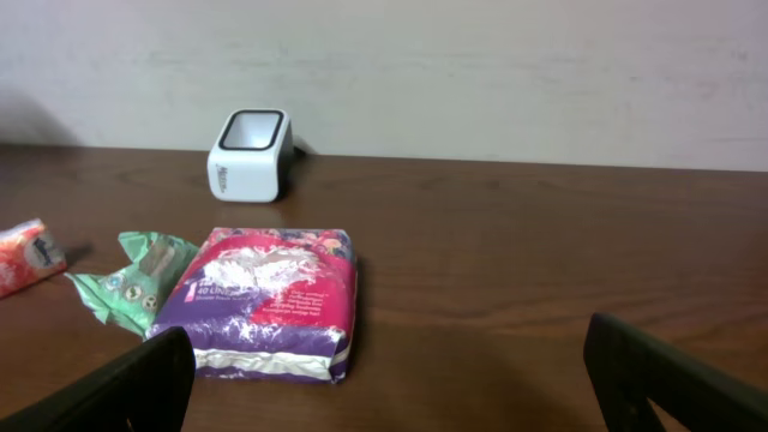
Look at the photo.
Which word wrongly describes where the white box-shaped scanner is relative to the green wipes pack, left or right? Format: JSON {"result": "left"}
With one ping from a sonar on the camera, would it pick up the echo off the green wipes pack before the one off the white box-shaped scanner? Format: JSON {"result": "yes"}
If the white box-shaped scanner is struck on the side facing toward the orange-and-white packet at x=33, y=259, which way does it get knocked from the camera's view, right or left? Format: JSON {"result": "right"}
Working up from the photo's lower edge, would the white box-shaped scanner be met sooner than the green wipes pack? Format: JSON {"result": "no"}
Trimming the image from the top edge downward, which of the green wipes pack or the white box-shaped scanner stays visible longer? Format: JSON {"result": "the green wipes pack"}
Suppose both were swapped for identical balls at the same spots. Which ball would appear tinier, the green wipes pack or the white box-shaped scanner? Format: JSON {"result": "the white box-shaped scanner"}
